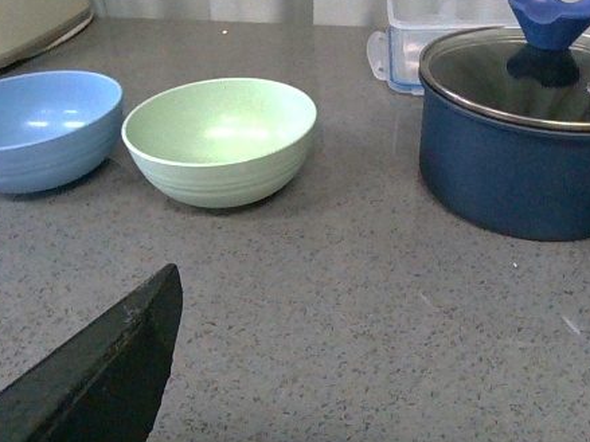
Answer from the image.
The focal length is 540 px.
For the fingertips to be even with the blue bowl @ column 38, row 152, the arm must advance 23.1 cm.
The remaining forward travel before the fingers are even with the green bowl @ column 217, row 143 is 30.6 cm.
To reach the green bowl @ column 217, row 143, the hand has to go left.
The sideways correction needed to align the end effector with the blue bowl @ column 38, row 152 is 21.4 cm left.
